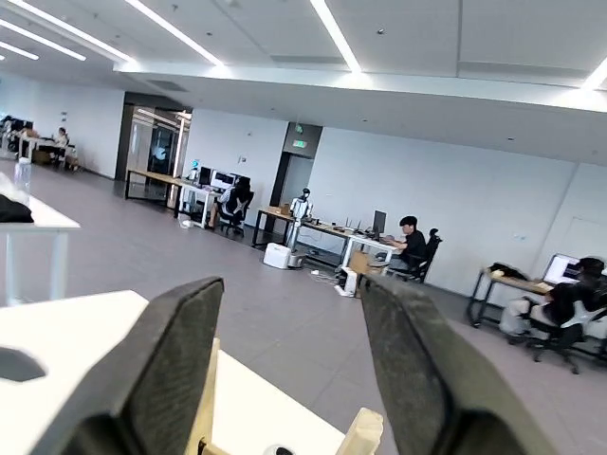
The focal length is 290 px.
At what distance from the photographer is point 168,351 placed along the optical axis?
0.066 metres

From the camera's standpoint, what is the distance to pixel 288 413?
47.8cm

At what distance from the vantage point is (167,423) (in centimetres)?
6.6

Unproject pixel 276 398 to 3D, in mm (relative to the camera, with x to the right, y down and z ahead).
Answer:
(-38, 255, 505)

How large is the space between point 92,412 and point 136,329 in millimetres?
18

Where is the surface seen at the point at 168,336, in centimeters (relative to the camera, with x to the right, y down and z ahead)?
(-3.0, 1.9, 6.7)

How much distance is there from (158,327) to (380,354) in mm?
58

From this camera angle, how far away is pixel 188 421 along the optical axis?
0.075 meters

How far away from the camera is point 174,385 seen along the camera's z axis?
0.069 metres

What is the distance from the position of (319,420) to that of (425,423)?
48.9 centimetres

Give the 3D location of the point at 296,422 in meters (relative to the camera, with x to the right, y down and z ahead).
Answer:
(-0.003, 0.272, 0.464)

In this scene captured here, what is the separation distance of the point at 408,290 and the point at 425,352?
0.019m

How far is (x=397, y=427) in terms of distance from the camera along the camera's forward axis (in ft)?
0.232

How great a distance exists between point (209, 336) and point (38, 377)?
1.685 feet

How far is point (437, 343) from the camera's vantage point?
0.062m

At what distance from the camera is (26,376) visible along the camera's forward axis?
0.416m

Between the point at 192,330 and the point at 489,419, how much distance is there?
6.9 centimetres

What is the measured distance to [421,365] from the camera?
0.203 ft
